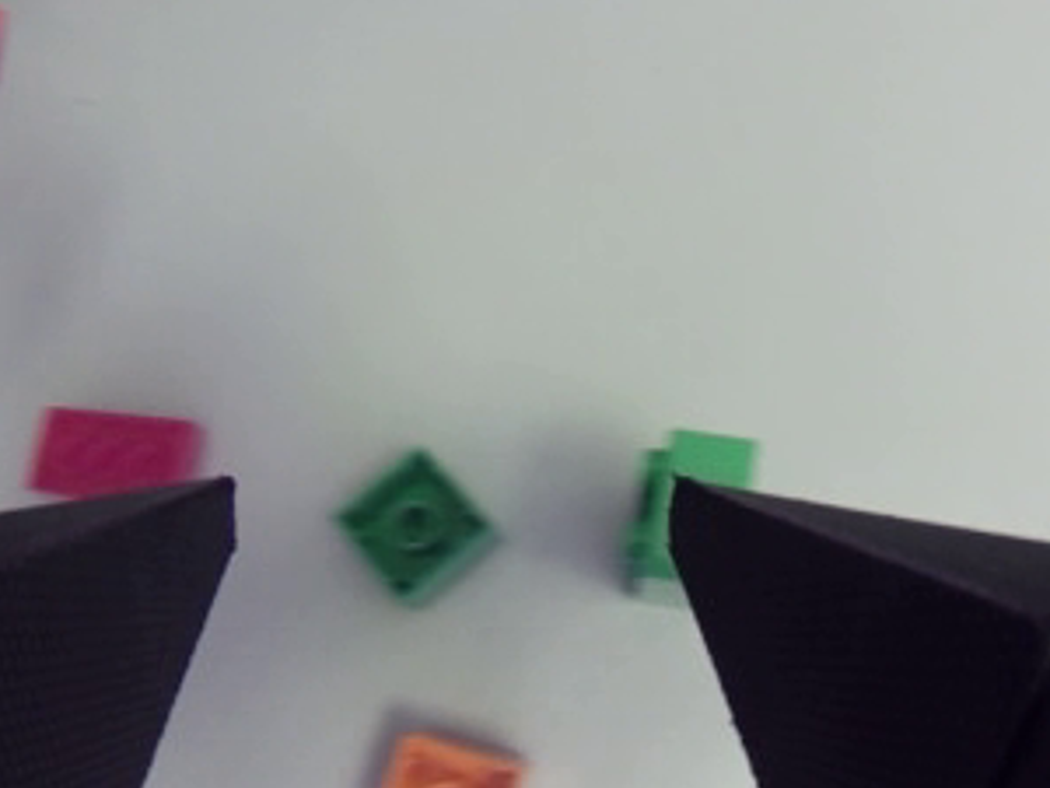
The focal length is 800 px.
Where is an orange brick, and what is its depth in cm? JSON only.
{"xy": [449, 786], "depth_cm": 16.9}
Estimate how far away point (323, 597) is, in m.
0.22
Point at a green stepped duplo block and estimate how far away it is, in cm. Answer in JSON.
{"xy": [708, 457], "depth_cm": 15.9}
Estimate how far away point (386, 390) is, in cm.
24.5
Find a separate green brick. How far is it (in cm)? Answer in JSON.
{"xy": [411, 523], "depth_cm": 21.0}
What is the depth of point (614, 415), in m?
0.23
